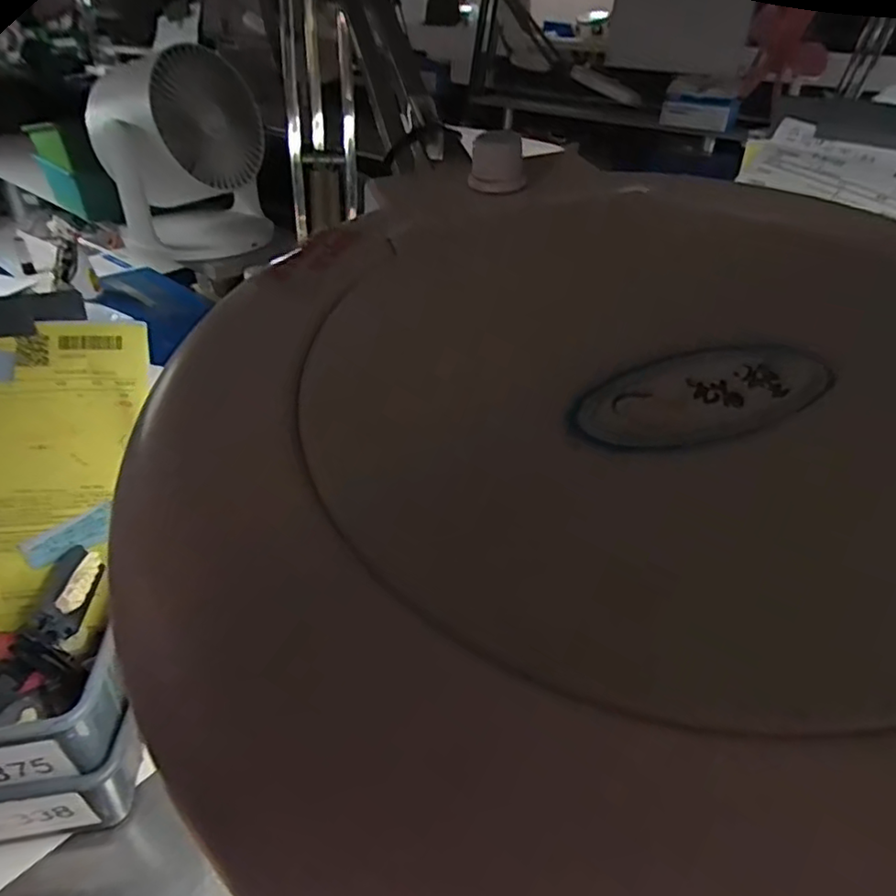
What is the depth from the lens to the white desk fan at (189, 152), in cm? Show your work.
Edge pixels: (179, 42), (179, 263)
Actual size parallel to the image plane ≈ 26.3 cm
Size in the image = 263 - 42 = 221 px
Focal length ≈ 620 px
Depth = focal length × actual size / size in the image = 620 × 26.3 / 221 = 73.8 cm
